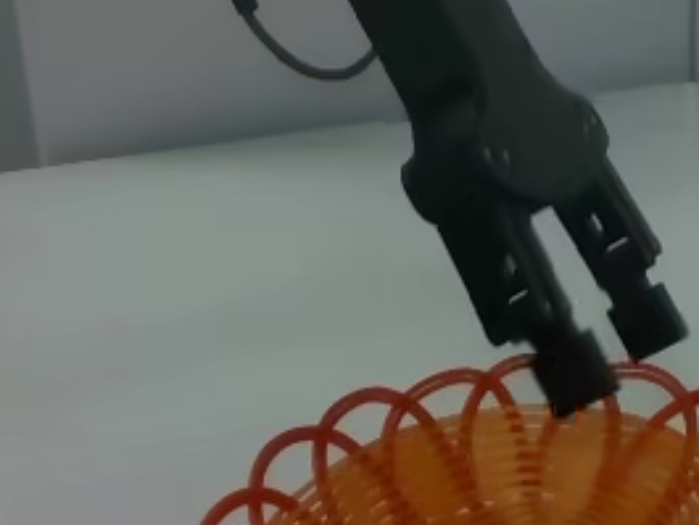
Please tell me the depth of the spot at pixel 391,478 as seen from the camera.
~44.5 centimetres
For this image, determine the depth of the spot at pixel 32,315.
~65.5 centimetres
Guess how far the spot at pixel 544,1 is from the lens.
~94.9 centimetres
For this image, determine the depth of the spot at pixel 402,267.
~67.7 centimetres
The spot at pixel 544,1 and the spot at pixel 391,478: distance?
~55.8 centimetres
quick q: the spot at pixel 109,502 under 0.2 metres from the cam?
No
